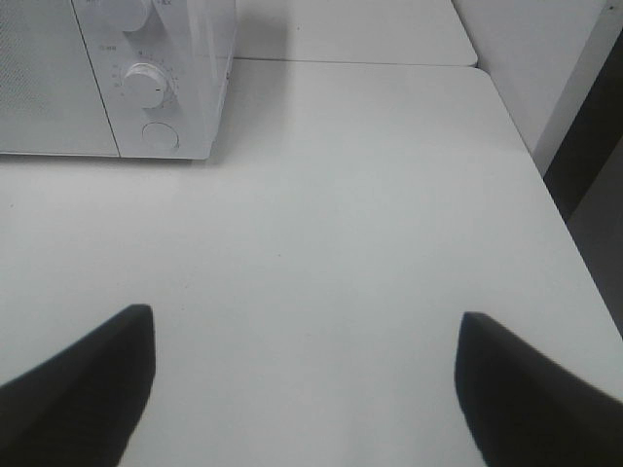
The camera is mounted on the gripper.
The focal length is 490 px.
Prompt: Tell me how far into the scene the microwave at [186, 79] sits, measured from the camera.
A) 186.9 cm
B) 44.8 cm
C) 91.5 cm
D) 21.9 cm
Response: B)

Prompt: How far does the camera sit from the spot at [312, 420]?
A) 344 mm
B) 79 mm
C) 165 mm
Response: A)

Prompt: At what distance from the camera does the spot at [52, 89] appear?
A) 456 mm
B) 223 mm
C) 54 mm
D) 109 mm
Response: A)

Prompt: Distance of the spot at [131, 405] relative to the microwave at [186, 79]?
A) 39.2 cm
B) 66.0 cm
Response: A)

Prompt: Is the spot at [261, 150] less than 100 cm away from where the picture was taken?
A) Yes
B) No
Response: A)

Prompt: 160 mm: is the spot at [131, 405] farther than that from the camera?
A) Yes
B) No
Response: B)

